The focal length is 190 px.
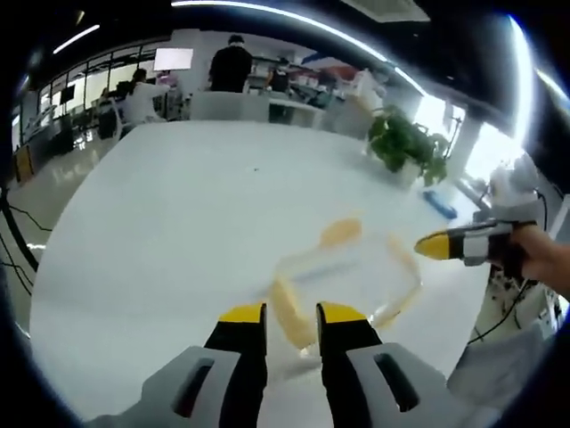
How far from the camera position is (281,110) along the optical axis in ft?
9.771

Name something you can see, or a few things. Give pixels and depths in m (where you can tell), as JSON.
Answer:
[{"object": "clear container", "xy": [343, 272]}, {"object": "white table", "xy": [159, 223], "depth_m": 0.266}]

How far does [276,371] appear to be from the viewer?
0.145 metres

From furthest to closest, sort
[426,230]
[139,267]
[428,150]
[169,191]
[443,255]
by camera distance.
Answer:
[428,150]
[426,230]
[169,191]
[139,267]
[443,255]

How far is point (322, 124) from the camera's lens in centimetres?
270.1

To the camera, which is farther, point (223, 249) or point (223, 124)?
point (223, 124)

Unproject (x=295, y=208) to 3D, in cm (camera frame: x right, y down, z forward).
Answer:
(1.0, -1.3, 38.7)

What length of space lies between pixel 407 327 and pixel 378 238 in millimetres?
199

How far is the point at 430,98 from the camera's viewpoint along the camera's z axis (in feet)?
10.020

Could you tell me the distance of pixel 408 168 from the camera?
0.568 m

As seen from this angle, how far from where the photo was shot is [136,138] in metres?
0.566

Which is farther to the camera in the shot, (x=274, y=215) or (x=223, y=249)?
(x=274, y=215)

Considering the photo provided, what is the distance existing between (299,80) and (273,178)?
4368 mm

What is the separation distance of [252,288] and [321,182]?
366mm

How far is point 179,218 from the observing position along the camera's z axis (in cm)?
28.9

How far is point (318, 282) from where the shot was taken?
25.2cm

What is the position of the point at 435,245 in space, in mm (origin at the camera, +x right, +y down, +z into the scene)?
(169, 36, 172)
